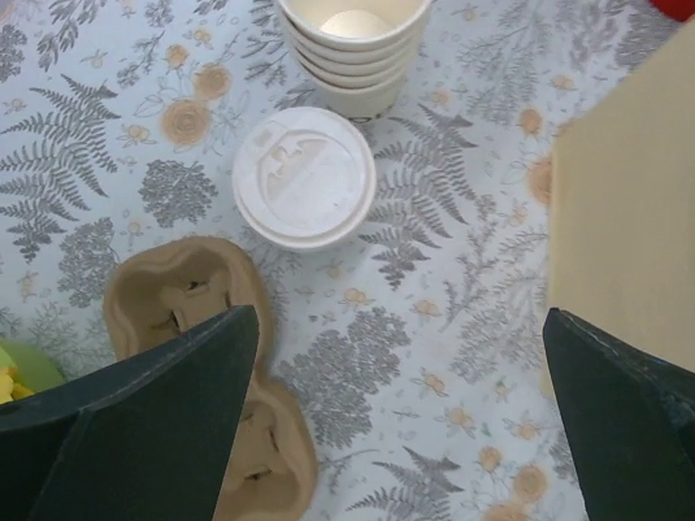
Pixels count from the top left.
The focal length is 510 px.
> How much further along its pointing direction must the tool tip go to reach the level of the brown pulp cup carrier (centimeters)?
14.7 cm
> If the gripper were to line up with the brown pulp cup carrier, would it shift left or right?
left
